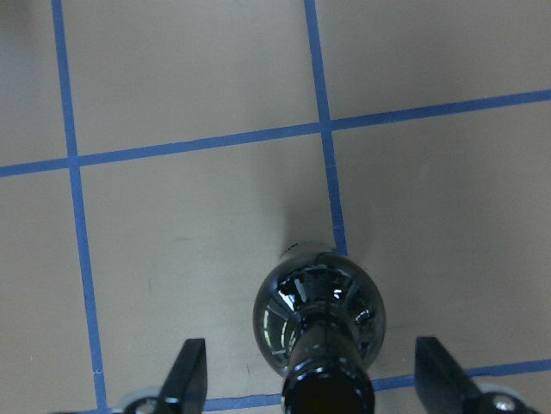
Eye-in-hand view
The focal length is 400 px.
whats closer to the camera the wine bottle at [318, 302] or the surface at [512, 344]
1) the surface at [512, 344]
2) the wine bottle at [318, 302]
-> 2
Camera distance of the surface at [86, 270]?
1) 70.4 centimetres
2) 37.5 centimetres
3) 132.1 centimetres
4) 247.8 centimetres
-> 2
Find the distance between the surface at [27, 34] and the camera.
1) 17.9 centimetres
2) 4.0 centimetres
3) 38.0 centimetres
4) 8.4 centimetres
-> 3
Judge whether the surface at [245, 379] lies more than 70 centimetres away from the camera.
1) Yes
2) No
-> 2
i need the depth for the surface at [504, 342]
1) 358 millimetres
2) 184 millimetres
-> 1
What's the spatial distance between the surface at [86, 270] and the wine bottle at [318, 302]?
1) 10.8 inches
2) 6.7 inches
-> 1
